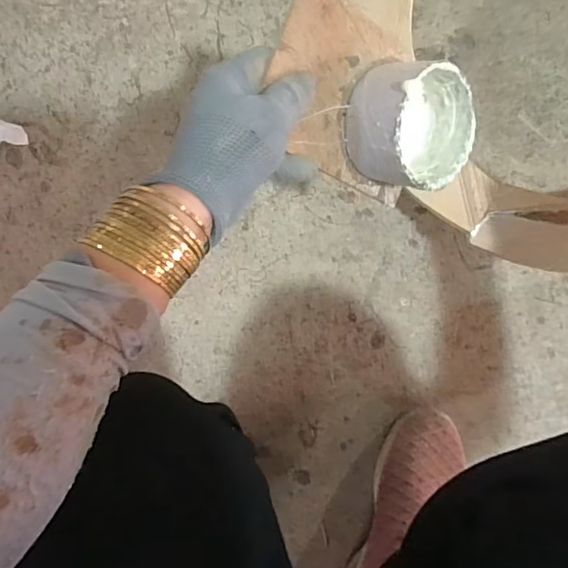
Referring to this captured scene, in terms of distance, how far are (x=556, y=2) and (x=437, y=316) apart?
1.296ft

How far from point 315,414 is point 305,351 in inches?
2.68

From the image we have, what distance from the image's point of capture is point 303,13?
11.12 inches

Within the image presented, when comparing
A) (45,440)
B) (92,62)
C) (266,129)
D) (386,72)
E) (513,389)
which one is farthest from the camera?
(513,389)

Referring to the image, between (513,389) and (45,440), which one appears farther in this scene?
(513,389)

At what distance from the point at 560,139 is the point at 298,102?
0.426 m

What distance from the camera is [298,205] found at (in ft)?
1.765

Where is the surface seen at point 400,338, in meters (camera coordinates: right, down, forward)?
(0.127, 0.056, 0.559)

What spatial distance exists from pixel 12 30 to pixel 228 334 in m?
0.418

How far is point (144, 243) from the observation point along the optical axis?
0.729 feet

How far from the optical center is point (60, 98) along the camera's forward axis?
0.505m

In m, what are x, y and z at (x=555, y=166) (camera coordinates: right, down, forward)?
(0.309, -0.137, 0.565)

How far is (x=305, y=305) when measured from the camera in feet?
1.799

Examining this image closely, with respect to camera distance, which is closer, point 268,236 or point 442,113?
point 442,113

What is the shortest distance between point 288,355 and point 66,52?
1.374ft

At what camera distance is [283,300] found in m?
0.545

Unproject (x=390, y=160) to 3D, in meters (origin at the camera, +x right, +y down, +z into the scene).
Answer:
(0.069, -0.081, 0.314)

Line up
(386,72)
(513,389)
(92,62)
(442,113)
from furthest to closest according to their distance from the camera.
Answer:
1. (513,389)
2. (92,62)
3. (442,113)
4. (386,72)

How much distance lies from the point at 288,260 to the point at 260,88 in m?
0.278

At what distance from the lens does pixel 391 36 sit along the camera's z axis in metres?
0.493

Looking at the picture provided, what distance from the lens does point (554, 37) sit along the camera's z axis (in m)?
0.558

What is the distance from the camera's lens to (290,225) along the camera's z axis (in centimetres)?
53.8

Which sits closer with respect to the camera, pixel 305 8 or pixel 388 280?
pixel 305 8
